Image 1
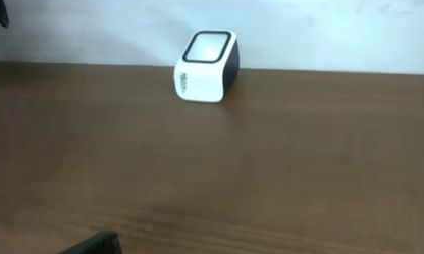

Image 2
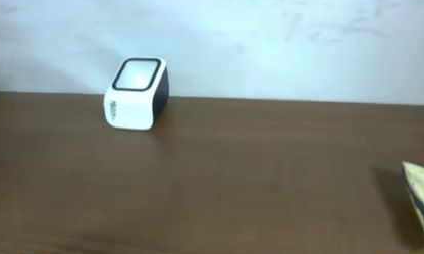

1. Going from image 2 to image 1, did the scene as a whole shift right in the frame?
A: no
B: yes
B: yes
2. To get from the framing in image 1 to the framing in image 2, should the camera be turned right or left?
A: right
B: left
A: right
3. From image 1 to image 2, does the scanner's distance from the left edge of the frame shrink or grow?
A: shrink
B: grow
A: shrink
